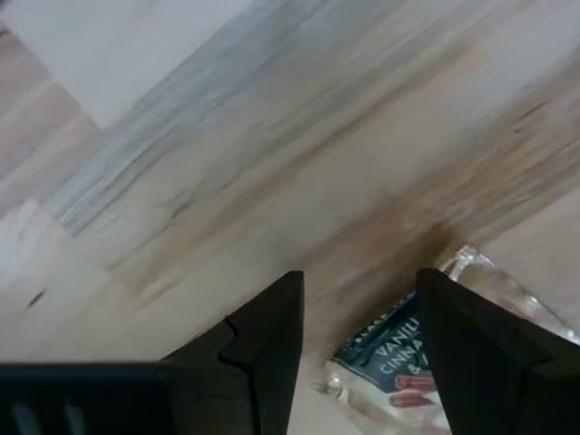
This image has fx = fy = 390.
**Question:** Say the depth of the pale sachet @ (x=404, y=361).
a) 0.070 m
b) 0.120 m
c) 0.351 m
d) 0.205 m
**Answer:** b

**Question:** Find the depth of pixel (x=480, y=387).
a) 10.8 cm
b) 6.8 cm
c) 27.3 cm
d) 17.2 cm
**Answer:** b

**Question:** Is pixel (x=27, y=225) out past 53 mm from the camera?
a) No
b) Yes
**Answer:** b

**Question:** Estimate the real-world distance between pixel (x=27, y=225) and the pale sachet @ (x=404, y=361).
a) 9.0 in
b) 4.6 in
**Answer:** b

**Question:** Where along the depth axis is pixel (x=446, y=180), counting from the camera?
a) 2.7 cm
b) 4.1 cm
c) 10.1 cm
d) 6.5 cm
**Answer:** c

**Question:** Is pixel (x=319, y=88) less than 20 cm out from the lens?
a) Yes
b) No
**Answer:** a

